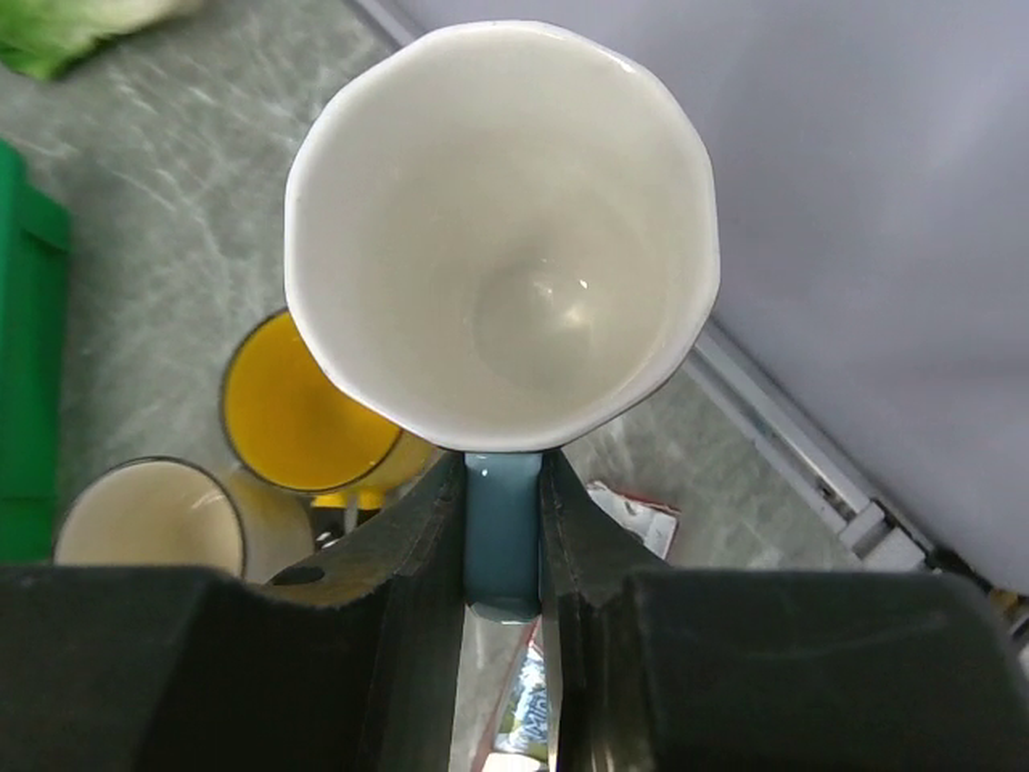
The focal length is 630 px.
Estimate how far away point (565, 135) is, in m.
0.13
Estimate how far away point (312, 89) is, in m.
0.41
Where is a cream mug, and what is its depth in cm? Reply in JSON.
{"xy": [502, 229], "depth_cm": 15.4}
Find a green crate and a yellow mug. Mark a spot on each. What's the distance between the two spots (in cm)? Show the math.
Green crate: at (34, 224), depth ~ 35.8 cm
Yellow mug: at (298, 433), depth ~ 33.0 cm
Gap across the image ~ 20.0 cm
Depth gap = 35.8 - 33.0 = 2.8 cm
Total distance = sqrt(gap across the image**2 + depth gap**2) = sqrt(20.0**2 + 2.8**2) = 20.2 cm
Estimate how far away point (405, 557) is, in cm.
8.3
